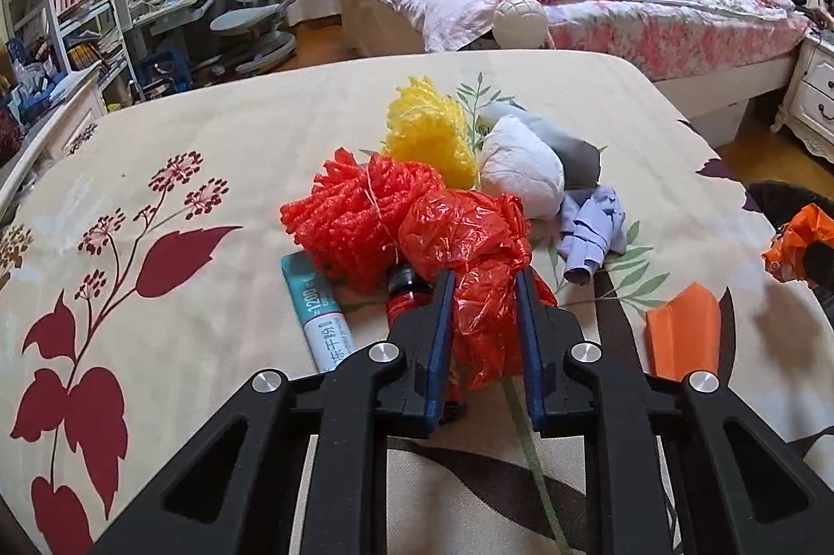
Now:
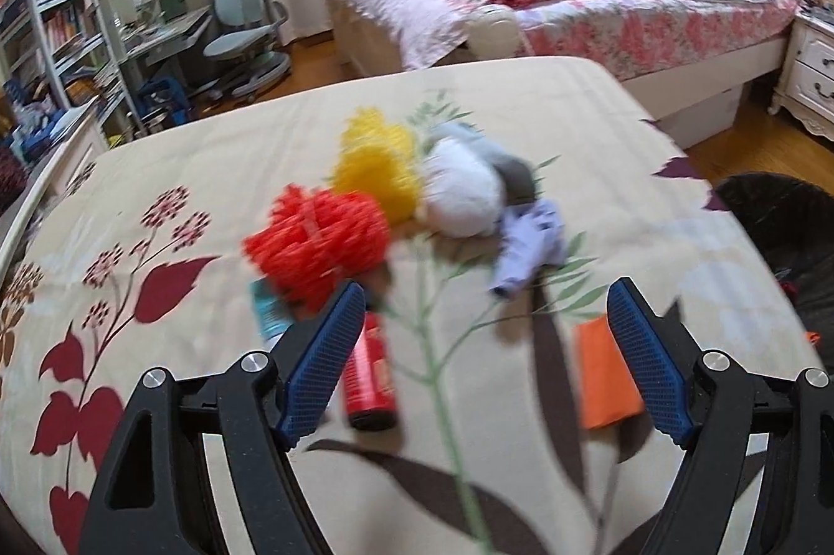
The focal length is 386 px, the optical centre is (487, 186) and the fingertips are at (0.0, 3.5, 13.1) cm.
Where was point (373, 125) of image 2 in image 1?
[428, 96]
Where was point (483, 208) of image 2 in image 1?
[551, 189]
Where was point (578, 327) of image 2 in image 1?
[643, 314]
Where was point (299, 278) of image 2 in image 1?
[352, 251]
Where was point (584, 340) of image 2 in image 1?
[652, 327]
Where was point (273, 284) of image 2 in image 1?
[310, 259]
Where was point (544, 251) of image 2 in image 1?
[611, 236]
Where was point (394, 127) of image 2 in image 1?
[448, 100]
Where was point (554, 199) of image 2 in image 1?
[611, 186]
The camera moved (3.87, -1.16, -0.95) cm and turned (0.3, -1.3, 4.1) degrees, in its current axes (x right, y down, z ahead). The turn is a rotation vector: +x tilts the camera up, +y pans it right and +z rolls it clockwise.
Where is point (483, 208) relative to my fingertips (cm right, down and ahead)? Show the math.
Same point in image 1: (551, 189)
Lens distortion: small
Corrected for the turn = (551, 189) rotated by (-0.3, 1.3, -4.1) degrees = (560, 186)
Disparity in x = 560 - 483 = 77 px
Pixels from centre = 560 - 487 = 73 px
Depth = (focal length × move right - pixels from centre × move ahead) / disparity = (386 × 3.87 - 73 × (-0.95)) / 77 = (1493.82 - (-69.35)) / 77 = 1563.17 / 77 = 20.3 cm
Right of the camera = (x - centre x) × depth / focal length = (483 - 487) × 20.3 / 386 = -0.2 cm
Down from the camera = (y - centre y) × depth / focal length = (208 - 186) × 20.3 / 386 = 1.2 cm
From the fingertips = (right, down, depth) - fingertips = (-0.2, 1.2, 20.3) - (0.0, 3.5, 13.1) = (-0.2, -2.3, 7.2) cm
If I closed now, would that point be between the fingertips? no
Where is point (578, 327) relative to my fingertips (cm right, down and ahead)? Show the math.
Same point in image 1: (643, 314)
Lens distortion: too large to triangulate
Estimated depth ≈ 16.5 cm
Right of the camera ≈ 4.2 cm
Down from the camera ≈ 6.5 cm
From the fingertips = (right, down, depth) - fingertips = (4.2, 6.5, 16.5) - (0.0, 3.5, 13.1) = (4.2, 3.0, 3.4) cm
If I closed now, would that point be between the fingertips? no
